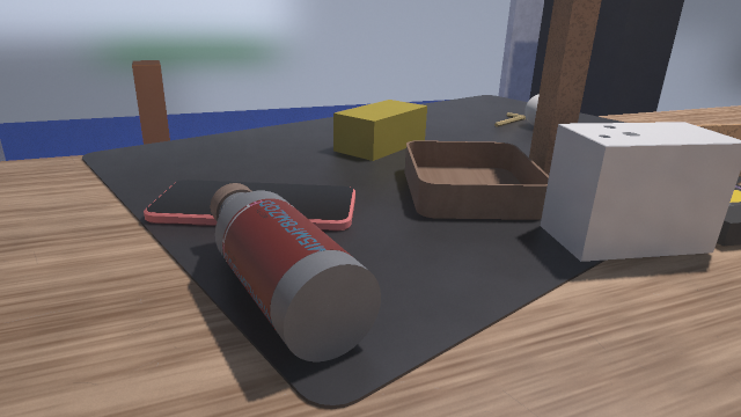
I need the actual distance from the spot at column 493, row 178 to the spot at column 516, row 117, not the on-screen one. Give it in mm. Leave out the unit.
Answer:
262
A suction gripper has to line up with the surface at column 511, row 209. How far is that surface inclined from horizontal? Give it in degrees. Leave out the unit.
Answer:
90
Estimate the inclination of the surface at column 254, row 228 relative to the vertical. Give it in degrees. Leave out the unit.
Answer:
55
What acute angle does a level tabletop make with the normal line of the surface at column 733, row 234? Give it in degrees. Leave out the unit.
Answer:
1
